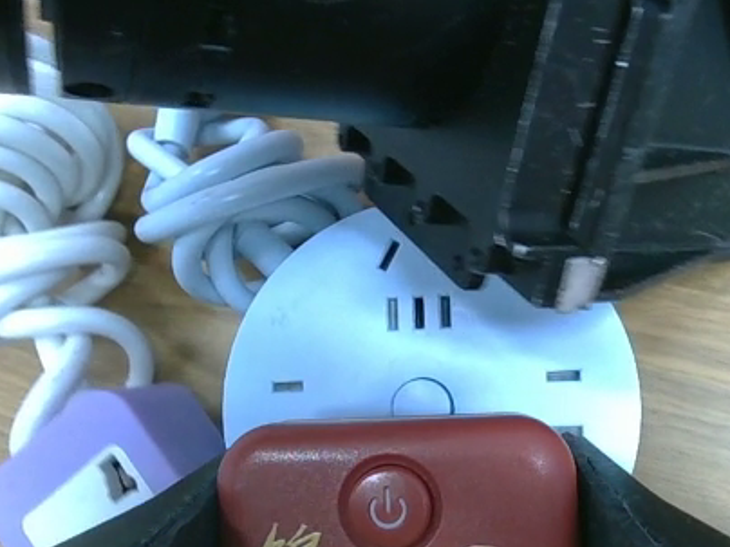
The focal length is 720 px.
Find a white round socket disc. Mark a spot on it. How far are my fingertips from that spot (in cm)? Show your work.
Where the fingertips would meet: at (412, 458), depth ≈ 14.9 cm
White round socket disc: at (355, 333), depth ≈ 15.8 cm
Ahead = object depth - fingertip depth = 15.8 - 14.9 = 0.9 cm
Right of the fingertips ≈ -1.3 cm
Down from the fingertips ≈ -2.7 cm
Straight-line distance = √(ahead² + right² + down²) = √(0.9² + (-1.3)² + (-2.7)²) = 3.1 cm
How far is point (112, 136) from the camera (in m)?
0.193
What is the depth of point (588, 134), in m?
0.093
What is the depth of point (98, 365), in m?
0.200
